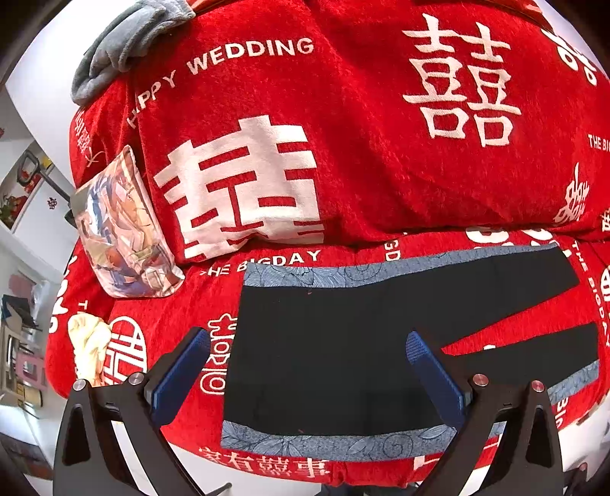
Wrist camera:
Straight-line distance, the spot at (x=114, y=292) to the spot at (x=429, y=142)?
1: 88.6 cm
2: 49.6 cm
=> 1
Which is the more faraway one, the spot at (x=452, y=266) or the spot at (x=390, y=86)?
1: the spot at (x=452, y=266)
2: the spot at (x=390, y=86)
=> 1
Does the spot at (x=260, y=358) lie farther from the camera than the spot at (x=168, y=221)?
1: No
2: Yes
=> 1
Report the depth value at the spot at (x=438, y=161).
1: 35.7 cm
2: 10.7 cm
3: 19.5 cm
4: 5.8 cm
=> 1
